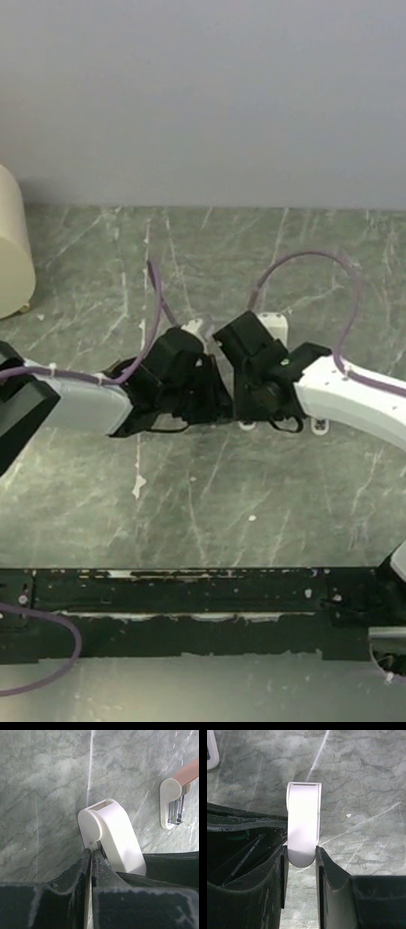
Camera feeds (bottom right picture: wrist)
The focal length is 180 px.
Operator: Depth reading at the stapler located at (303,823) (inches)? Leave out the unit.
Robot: 5.3
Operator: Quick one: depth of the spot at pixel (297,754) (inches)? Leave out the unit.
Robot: 6.0
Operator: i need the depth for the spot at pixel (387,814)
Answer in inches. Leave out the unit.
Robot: 6.5
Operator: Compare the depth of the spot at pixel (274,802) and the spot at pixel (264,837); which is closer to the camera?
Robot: spot at pixel (264,837)
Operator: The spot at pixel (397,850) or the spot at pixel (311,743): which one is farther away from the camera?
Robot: spot at pixel (397,850)
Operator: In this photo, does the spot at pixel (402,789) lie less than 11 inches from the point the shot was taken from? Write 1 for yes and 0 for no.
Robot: 1
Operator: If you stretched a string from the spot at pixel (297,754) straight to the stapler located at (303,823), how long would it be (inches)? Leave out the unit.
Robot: 2.4
